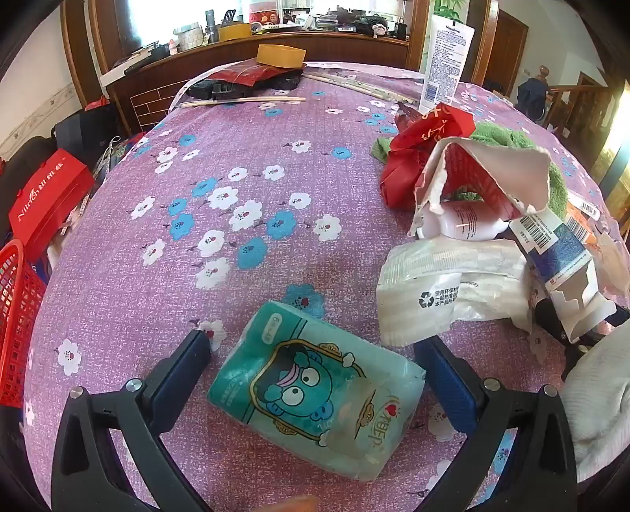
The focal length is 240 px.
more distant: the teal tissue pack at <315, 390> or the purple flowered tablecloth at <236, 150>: the purple flowered tablecloth
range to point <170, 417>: 6.3 cm
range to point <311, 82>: 33.5 cm
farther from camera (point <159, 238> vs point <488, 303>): point <159, 238>
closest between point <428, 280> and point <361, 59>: point <428, 280>
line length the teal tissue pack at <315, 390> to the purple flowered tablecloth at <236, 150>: 20.8 cm
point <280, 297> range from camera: 12.4 cm
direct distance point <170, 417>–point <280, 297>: 8.0 cm
